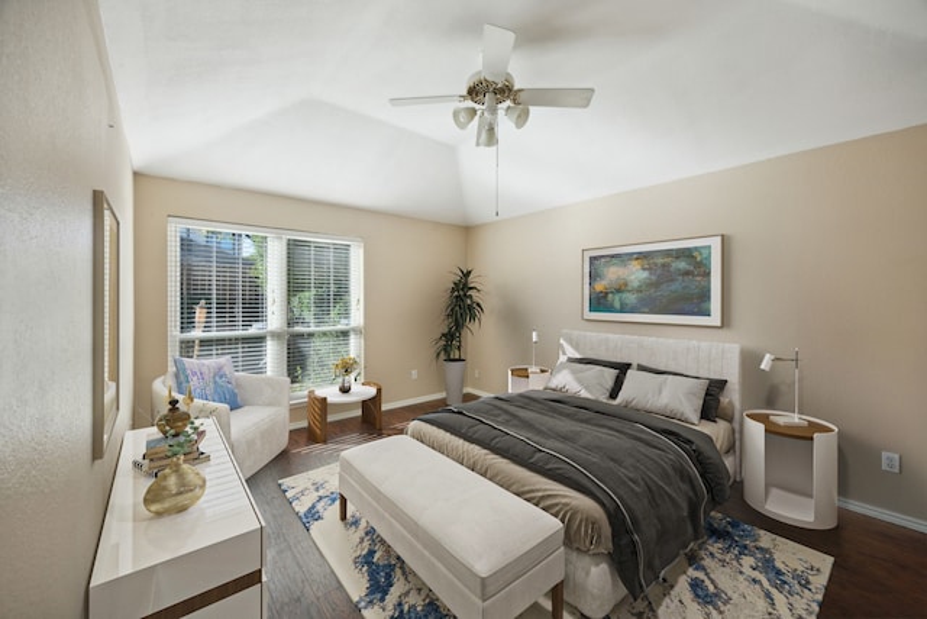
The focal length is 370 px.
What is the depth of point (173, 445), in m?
1.829
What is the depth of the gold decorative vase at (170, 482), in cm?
149.1
